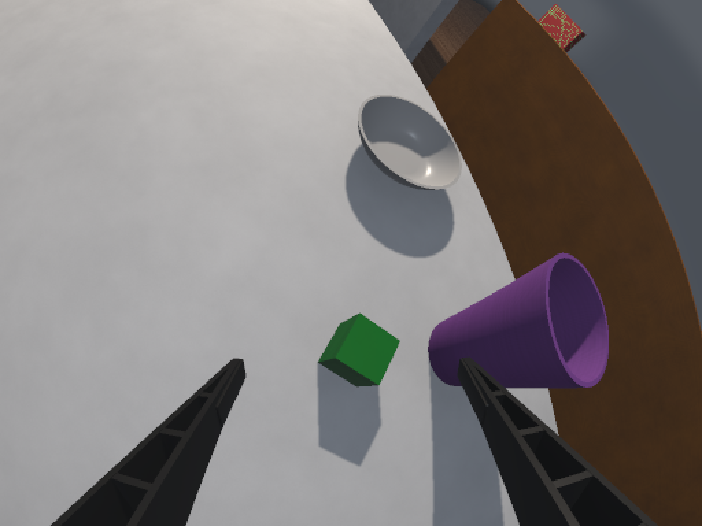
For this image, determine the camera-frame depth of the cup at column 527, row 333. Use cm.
15.0cm
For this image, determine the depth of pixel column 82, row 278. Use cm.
15.6cm
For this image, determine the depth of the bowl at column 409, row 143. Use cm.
31.2cm
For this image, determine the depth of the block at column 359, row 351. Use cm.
18.4cm
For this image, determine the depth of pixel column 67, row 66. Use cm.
18.9cm
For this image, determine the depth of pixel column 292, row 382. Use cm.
19.1cm
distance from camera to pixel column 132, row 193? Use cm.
18.7cm
